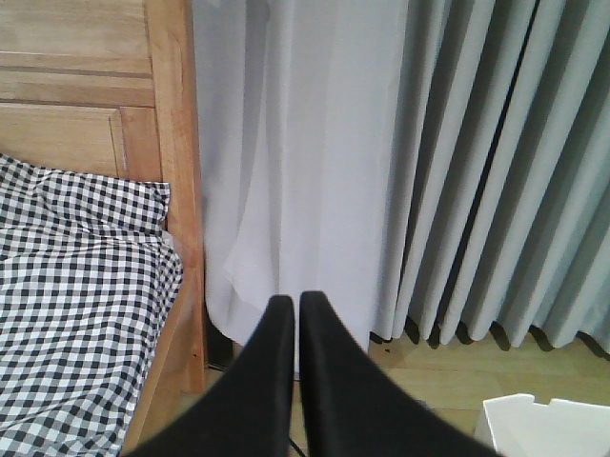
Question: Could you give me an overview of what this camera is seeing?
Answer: A wooden bed with a black and white checked cover stands on the left, next to a white sheer curtain and a heavier grey curtain. The floor below looks light and wood-coloured, with a white object at the lower right. Dark, blurry gripper parts poke in from the bottom of the view.

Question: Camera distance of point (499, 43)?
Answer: 1007 millimetres

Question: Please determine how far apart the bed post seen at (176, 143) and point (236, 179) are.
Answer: 190 millimetres

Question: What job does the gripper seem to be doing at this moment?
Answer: No clear task is visible

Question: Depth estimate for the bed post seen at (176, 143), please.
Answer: 885 millimetres

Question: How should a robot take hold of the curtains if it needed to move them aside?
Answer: Pinch a fold of the fabric gently and slide it sideways without yanking it down.

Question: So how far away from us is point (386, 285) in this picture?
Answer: 1265 millimetres

